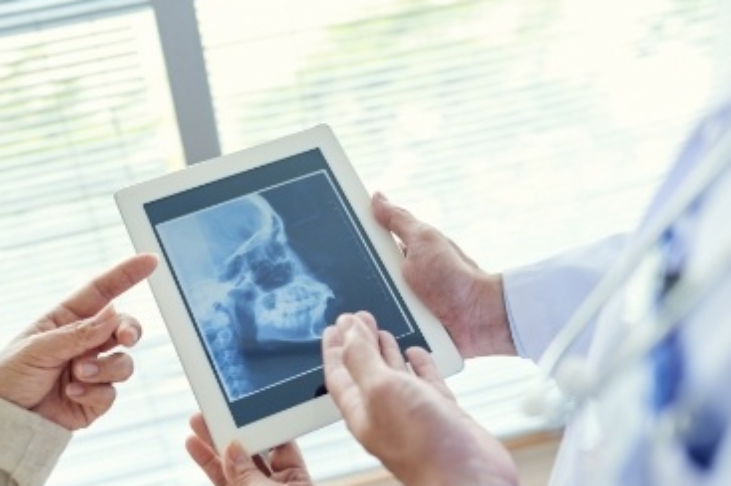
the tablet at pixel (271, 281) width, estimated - 0.2 m
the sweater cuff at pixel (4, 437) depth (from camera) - 1.2 m
